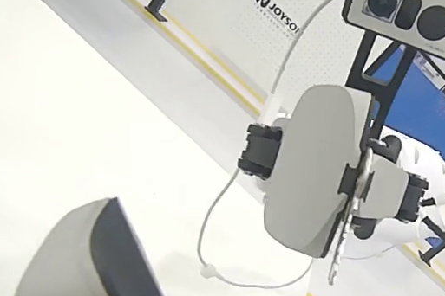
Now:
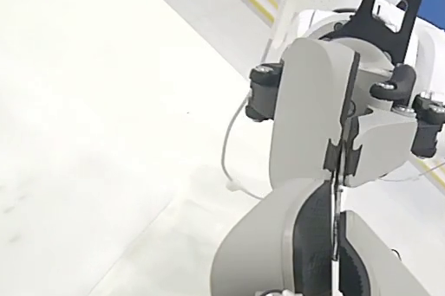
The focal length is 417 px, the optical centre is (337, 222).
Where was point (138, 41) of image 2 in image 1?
[107, 125]
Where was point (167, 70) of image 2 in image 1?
[136, 152]
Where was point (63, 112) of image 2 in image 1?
[31, 199]
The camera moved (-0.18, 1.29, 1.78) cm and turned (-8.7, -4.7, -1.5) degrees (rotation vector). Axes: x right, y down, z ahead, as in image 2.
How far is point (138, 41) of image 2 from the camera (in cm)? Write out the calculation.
In image 1: (107, 125)
Lens distortion: too large to triangulate
Depth ≈ 50.1 cm
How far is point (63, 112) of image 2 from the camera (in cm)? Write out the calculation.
In image 1: (31, 199)
Lens distortion: too large to triangulate
Depth ≈ 35.7 cm
